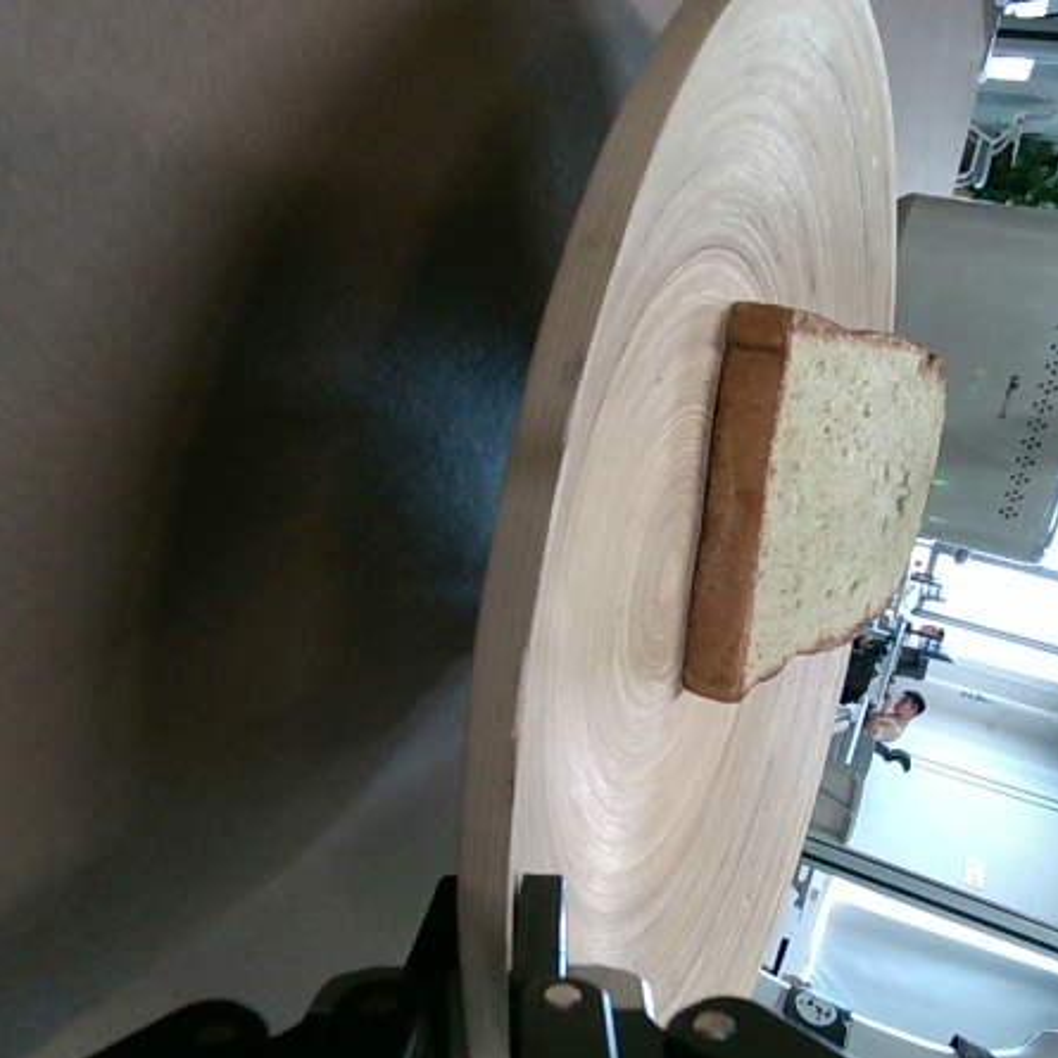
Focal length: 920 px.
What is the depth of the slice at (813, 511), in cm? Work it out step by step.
Physical size ≈ 9.9 cm
Edges: (791, 660), (842, 329)
Size in pixels = sqrt((842 - 791)^2 + (660 - 329)^2) = 335 px
Depth = focal length * physical size / size in pixels = 920 * 9.9 / 335 = 27.2 cm
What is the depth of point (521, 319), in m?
0.213
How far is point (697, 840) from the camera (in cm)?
28.3
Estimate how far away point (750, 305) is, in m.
0.236
